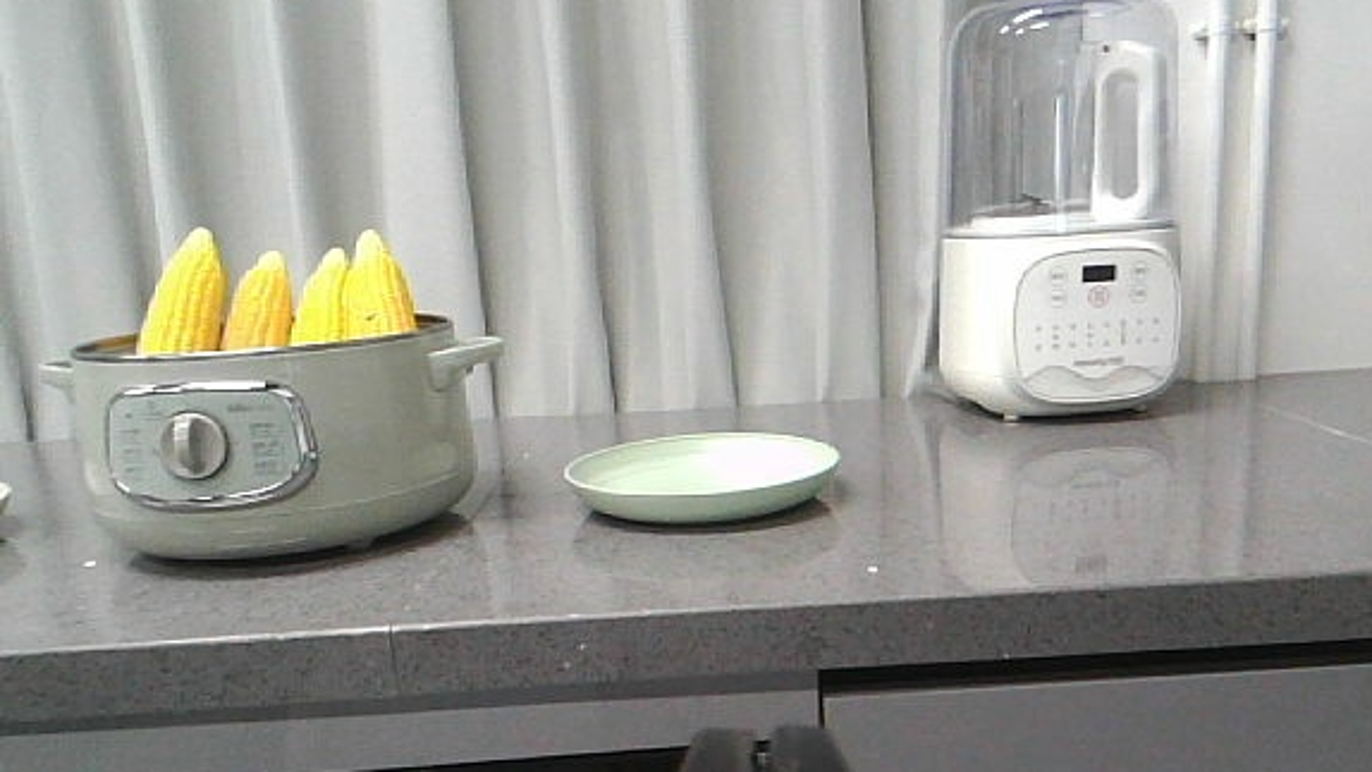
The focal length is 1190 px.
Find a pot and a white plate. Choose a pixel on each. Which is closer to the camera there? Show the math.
Pot: at (338, 443), depth ~ 71.8 cm
White plate: at (756, 462), depth ~ 89.9 cm
Comparison: 71.8 < 89.9
Closer to the camera: pot
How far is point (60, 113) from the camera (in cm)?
114.0
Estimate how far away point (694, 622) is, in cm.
63.1
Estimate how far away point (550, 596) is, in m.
0.66
